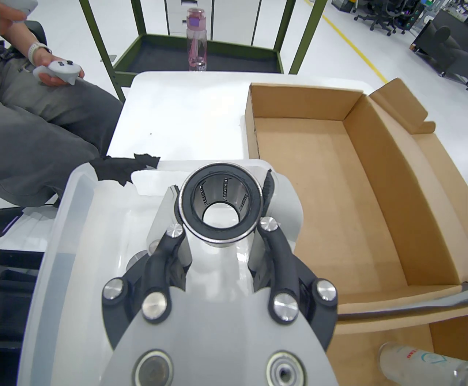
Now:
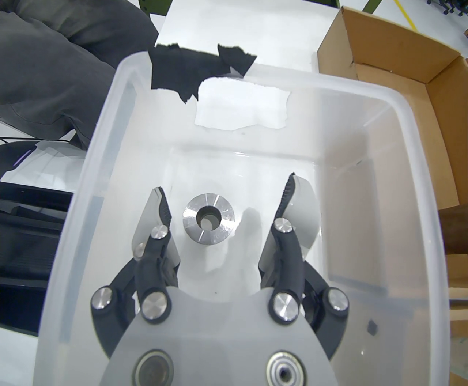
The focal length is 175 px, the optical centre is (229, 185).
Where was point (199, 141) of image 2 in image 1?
[148, 204]
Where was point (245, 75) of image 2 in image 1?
[158, 167]
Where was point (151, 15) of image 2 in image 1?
[122, 88]
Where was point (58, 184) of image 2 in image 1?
[43, 245]
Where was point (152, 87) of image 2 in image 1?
[99, 180]
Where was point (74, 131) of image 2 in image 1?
[56, 195]
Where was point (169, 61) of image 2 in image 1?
[104, 167]
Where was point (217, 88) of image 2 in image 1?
[165, 157]
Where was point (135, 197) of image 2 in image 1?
[98, 257]
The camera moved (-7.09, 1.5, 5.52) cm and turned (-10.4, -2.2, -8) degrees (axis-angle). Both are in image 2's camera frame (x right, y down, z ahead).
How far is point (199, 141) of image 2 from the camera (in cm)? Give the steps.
Match in image 1: (148, 204)
Lens distortion: small
Corrected for the turn = (148, 204) rotated by (10.4, 2.2, 8) degrees = (156, 161)
Disparity in x = 156 - 199 = -43 px
Pixels from centre = 156 - 229 = -73 px
Depth = (focal length * move right - pixels from centre * move ahead) / disparity = (175 * (-7.09) - (-73) * 5.52) / (-43) = (-1240.75 - (-402.96)) / (-43) = -837.79 / (-43) = 19.5 cm
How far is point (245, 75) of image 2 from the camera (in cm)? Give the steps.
Match in image 1: (158, 167)
Lens distortion: small
Corrected for the turn = (158, 167) rotated by (10.4, 2.2, 8) degrees = (168, 125)
Disparity in x = 168 - 245 = -77 px
Pixels from centre = 168 - 229 = -61 px
Depth = (focal length * move right - pixels from centre * move ahead) / disparity = (175 * (-7.09) - (-61) * 5.52) / (-77) = (-1240.75 - (-336.72)) / (-77) = -904.03 / (-77) = 11.7 cm
